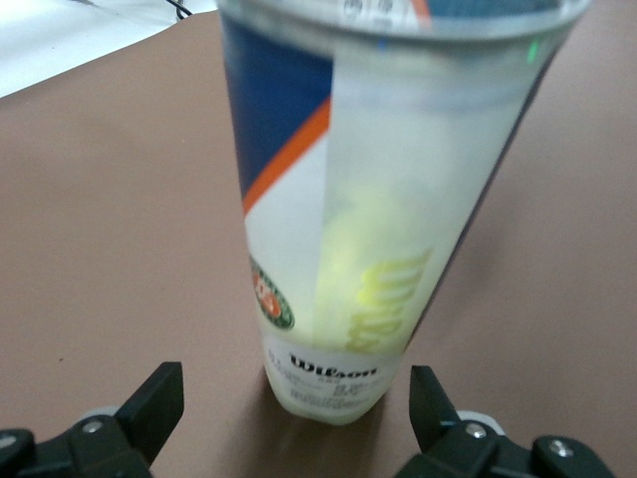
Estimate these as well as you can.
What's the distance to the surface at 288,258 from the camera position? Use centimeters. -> 10.6 centimeters
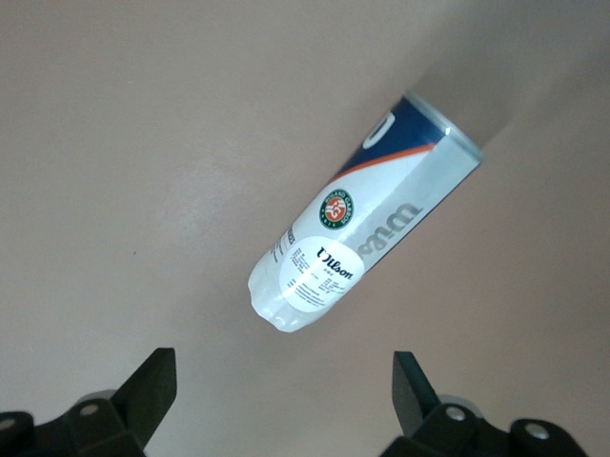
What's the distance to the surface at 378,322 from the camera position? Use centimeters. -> 38.3 centimeters
